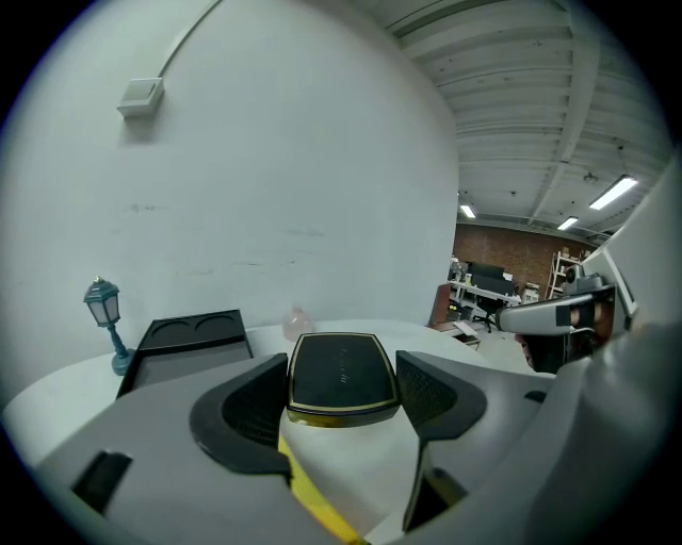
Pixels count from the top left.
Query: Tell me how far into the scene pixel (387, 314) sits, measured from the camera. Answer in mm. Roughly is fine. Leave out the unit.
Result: 836
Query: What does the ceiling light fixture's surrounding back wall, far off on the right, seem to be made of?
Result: The far wall seems to be made of reddish-brown brick.
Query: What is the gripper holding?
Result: A black object with gold trim
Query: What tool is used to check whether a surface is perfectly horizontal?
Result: A spirit level
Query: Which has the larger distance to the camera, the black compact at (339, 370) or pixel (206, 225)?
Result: pixel (206, 225)
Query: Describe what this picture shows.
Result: A gripper holds a dark, gold-trimmed object near a white table with a small blue-green lamp post, a black tray and a pinkish bottle, with a workshop or office area in the background.
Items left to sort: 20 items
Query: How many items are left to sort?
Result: There are 20 items left to sort.
